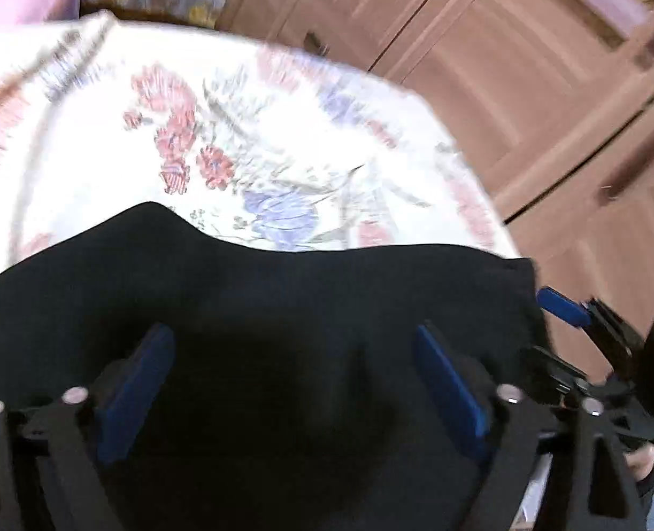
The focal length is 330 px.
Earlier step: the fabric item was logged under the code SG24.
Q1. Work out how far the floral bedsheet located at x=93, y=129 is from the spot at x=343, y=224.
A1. 19.1 cm

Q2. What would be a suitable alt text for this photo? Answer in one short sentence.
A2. Black grippers with blue pads beside dark fabric on a flowery cloth.

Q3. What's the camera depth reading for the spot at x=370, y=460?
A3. 14.2 cm

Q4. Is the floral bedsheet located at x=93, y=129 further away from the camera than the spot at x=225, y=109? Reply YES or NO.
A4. NO

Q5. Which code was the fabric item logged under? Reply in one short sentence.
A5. The fabric item was logged under SG24.

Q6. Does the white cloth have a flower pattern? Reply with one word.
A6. Yes

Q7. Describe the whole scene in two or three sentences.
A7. A piece of black fabric lies over the edge of a surface covered with a white floral cloth. Black gripper parts with blue pads reach in from the bottom and right of the view. Wooden cabinet-like panels stand in the background.

